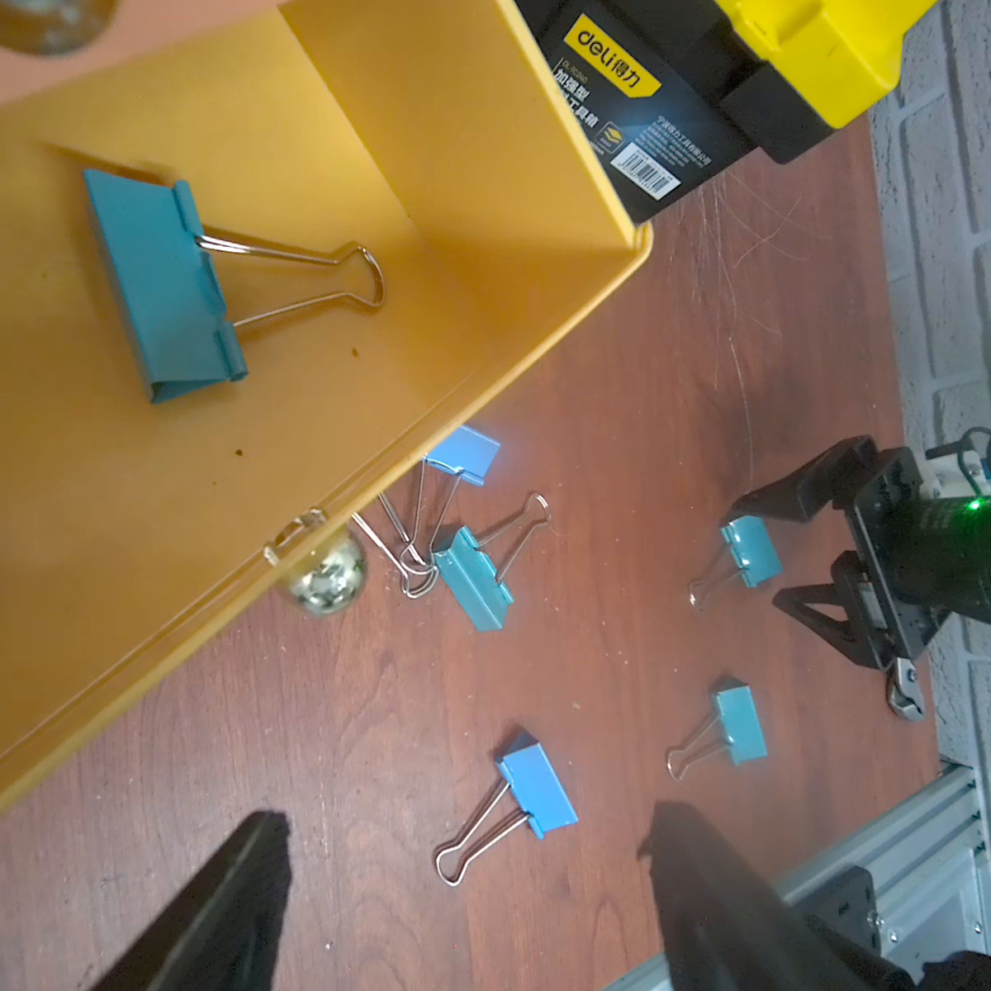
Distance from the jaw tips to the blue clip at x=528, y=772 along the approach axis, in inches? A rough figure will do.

Approx. 6 in.

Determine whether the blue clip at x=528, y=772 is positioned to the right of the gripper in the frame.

Yep.

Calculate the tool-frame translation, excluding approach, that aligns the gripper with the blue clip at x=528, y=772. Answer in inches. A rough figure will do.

Right by 1 in, down by 7 in.

